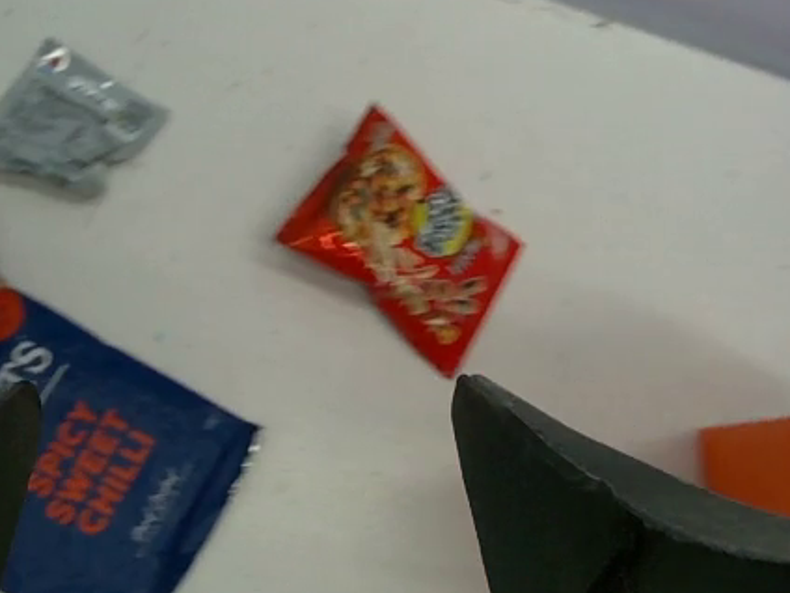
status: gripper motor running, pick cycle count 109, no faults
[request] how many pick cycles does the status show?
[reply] the status shows 109 pick cycles.
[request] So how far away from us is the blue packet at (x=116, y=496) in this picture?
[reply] 37.4 centimetres
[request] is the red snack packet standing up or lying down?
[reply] lying down
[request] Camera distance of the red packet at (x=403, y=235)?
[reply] 44.0 centimetres
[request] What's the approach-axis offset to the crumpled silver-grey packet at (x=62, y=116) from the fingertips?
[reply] 28.3 centimetres
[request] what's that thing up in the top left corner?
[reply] it's a crumpled silver-grey packet.
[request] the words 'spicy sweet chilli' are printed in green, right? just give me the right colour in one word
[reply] orange
